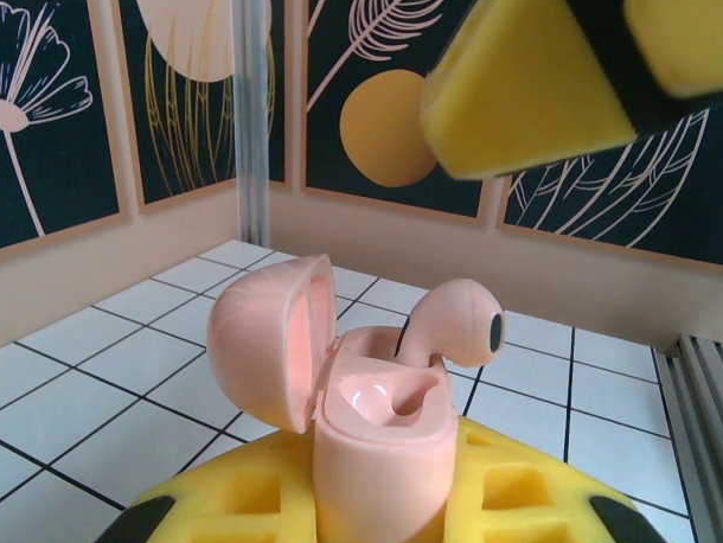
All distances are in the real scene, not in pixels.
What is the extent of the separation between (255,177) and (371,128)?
23.8 cm

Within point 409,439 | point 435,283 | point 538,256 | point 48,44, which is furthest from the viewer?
point 435,283

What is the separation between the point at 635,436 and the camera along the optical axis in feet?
1.533

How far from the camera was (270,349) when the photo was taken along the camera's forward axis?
7.1cm

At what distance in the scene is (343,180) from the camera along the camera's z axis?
809 mm

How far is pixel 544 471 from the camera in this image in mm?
74

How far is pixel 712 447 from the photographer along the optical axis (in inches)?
18.38

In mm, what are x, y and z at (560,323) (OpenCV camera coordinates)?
(312, 81, 731)

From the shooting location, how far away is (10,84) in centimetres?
48.1

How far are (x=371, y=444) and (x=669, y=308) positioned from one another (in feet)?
2.443

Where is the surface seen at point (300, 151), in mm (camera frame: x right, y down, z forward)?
(-107, -210, 823)

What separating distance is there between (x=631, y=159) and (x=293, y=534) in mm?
695

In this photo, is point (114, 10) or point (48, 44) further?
point (114, 10)

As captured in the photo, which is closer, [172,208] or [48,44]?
[48,44]

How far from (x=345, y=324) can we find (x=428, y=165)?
11.48 inches

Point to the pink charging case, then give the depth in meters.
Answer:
(386, 449), 0.062 meters

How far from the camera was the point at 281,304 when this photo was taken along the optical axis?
74mm

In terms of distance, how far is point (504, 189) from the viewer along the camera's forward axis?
704mm
